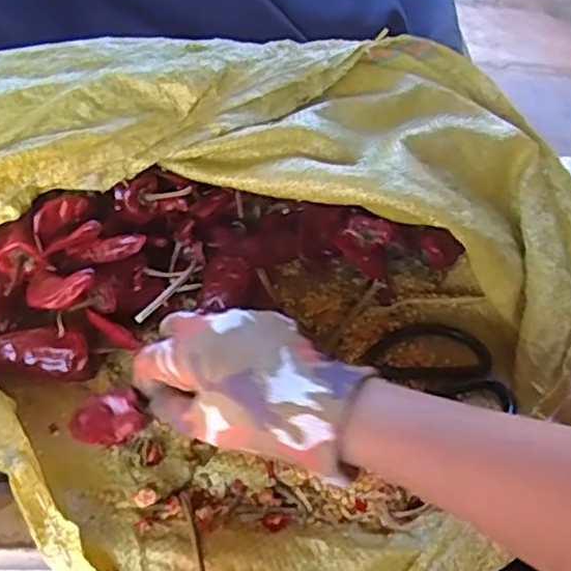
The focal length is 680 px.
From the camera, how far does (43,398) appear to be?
446 mm

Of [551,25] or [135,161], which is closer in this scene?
[135,161]

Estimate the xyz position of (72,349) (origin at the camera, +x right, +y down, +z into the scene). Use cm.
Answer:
(-13.7, 4.1, 44.0)

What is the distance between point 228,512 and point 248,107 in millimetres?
259

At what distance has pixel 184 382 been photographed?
36.3 centimetres

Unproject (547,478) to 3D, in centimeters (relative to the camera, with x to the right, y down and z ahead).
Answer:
(12.2, 9.0, 31.7)

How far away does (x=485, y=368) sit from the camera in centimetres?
48.3

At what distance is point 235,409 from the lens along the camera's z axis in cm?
35.0

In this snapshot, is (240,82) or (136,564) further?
(240,82)

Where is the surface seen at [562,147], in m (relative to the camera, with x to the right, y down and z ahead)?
(0.677, -0.337, 1.638)

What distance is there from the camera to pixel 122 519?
0.400 m

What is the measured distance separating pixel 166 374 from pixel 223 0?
34.5 cm

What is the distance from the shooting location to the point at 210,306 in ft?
1.597

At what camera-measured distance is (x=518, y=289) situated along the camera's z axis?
47.6cm

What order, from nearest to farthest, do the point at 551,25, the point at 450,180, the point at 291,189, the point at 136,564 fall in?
the point at 136,564
the point at 291,189
the point at 450,180
the point at 551,25

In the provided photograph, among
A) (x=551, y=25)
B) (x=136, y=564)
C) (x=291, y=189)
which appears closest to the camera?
(x=136, y=564)

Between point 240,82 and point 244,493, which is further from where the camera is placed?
point 240,82

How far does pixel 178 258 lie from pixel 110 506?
178 millimetres

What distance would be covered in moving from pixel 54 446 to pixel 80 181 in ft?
0.550

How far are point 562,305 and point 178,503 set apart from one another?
28.5cm

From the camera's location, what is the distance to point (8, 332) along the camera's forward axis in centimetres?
45.0

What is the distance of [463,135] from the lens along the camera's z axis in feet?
1.635

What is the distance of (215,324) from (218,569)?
0.141 meters
